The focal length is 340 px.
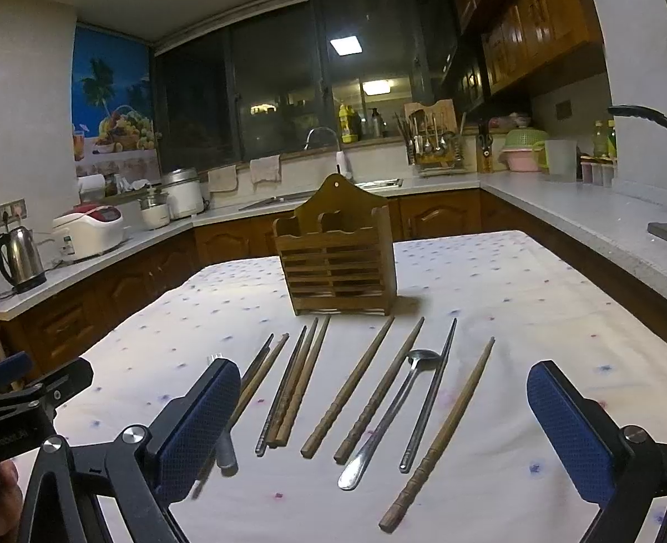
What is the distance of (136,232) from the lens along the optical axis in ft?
5.503

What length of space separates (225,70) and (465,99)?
164.4 cm

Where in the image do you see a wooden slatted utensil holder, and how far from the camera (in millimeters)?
[338, 260], 430 millimeters

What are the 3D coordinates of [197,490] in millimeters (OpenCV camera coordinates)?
(-107, 160, 201)

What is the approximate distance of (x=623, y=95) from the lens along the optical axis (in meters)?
0.549

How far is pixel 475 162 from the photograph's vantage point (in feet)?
5.536

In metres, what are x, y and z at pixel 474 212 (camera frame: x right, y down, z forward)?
(0.592, -0.249, 1.342)

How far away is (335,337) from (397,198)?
1.104 metres

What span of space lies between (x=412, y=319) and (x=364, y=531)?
0.274 metres

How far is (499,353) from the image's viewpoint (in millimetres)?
294

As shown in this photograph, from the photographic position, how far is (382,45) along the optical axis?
1.793 m

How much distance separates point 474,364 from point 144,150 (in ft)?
8.267

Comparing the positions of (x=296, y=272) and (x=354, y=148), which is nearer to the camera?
(x=296, y=272)

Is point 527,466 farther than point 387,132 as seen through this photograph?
No

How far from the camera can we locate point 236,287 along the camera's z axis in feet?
2.138

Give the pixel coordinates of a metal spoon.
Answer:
(389, 414)

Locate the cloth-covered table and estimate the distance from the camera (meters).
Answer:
(569, 325), 0.297 meters

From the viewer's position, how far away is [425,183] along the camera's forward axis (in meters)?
1.462

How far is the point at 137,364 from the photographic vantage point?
398 millimetres

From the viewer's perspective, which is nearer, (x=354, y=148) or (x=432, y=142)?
(x=432, y=142)
